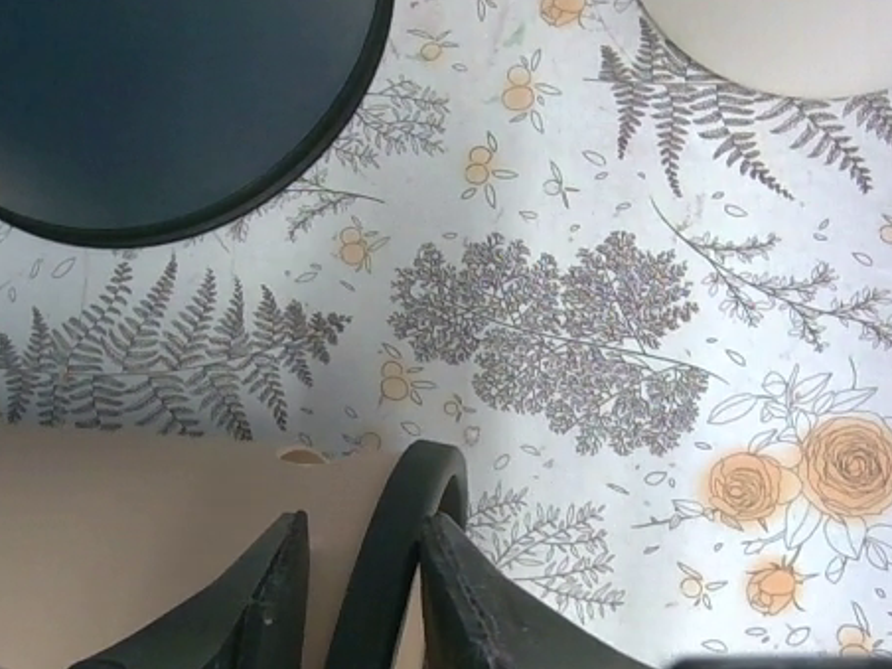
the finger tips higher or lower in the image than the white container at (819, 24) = Lower
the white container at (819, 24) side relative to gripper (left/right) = Right
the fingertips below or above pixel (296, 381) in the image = Below
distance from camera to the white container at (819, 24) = 26.2 centimeters
